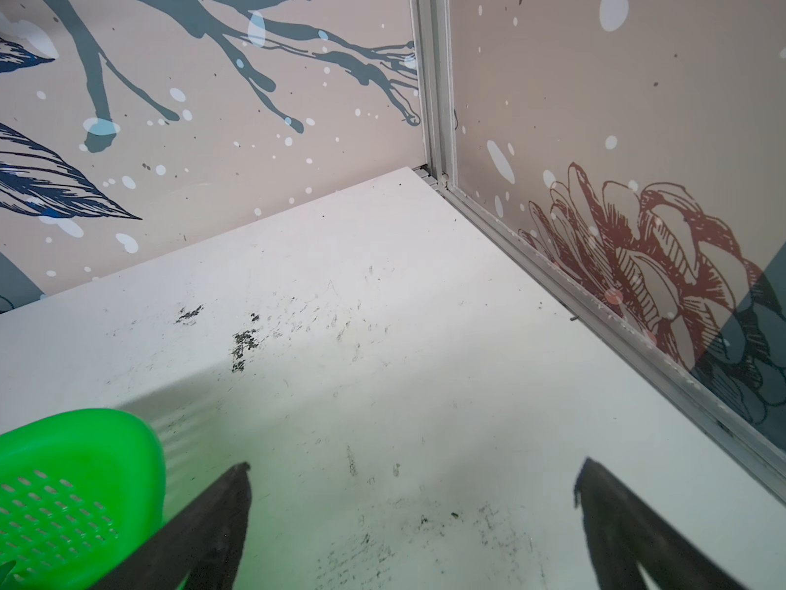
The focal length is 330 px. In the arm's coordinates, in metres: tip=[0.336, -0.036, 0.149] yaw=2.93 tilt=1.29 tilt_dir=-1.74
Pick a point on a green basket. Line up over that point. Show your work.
Green basket: at (55, 494)
Going straight down, the gripper lands at: (447, 572)
Offset right in the picture ≈ -0.204 m
Offset up in the picture ≈ 0.027 m
Picture right, in the arm's axes = (cos(yaw), sin(yaw)) = (cos(2.93), sin(2.93)) = (-0.978, 0.210)
Picture up, in the arm's axes = (-sin(yaw), cos(yaw)) = (-0.210, -0.978)
Move = offset right · picture right + offset up · picture up = -0.204 · (-0.978, 0.210) + 0.027 · (-0.210, -0.978) = (0.194, -0.069) m
Target = tip + move = (0.336, -0.036) + (0.194, -0.069) = (0.530, -0.105) m
Distance to move = √(0.194² + (-0.069)²) = 0.206 m
Already lined up (within 0.02 m)? 0.206 ≥ 0.02, so no
